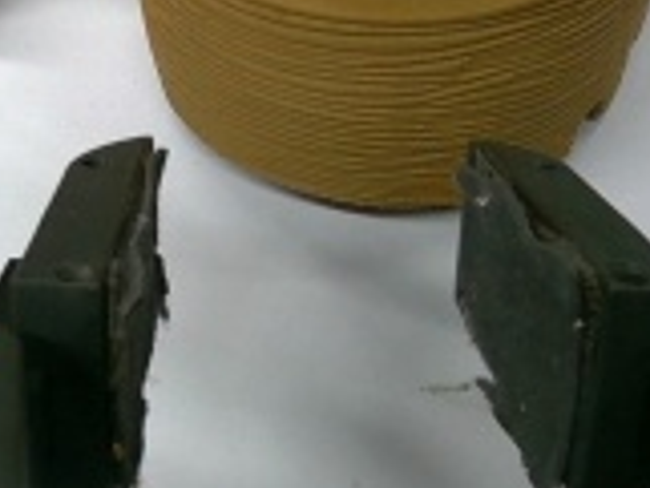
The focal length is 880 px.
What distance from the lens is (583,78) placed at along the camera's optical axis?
0.432 feet

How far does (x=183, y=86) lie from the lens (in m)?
0.142

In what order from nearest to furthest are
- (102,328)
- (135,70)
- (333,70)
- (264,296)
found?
(102,328) < (333,70) < (264,296) < (135,70)

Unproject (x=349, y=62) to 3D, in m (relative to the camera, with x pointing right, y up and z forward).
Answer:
(0.003, 0.025, 0.120)

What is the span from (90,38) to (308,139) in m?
0.067

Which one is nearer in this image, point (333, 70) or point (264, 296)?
point (333, 70)

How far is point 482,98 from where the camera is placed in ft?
0.408

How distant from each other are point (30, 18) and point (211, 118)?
0.063 metres

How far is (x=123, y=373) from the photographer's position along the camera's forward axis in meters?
0.075

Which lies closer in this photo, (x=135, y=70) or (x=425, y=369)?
(x=425, y=369)

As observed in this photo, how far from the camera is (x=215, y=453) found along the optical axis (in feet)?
0.427

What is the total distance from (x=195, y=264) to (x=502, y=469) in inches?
2.22

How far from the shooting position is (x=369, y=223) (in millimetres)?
147

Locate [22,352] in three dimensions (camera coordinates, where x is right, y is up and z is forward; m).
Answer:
(-0.024, -0.009, 0.069)

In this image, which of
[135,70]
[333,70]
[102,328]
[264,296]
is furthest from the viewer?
[135,70]

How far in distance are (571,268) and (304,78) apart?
2.34 inches

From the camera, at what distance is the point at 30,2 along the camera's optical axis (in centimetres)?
18.1

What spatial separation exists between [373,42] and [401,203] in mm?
33

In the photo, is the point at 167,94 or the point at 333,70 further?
the point at 167,94

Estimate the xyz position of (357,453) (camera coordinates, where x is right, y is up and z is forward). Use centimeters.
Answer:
(0.4, -2.9, 12.9)

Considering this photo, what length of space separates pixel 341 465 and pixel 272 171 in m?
0.047

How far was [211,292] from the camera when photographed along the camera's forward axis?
14.3 cm

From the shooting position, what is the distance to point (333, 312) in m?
0.140
